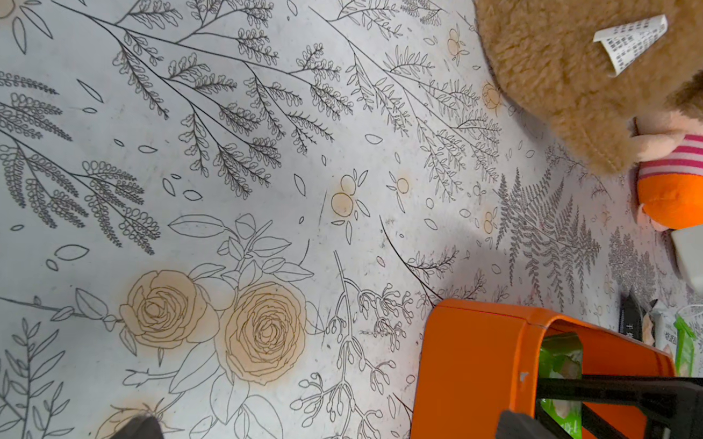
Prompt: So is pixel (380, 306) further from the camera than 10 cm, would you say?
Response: Yes

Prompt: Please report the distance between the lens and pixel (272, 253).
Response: About 15.3 cm

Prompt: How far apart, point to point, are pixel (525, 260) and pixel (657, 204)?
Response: About 21.2 cm

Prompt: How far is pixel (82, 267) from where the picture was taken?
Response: About 11.2 cm

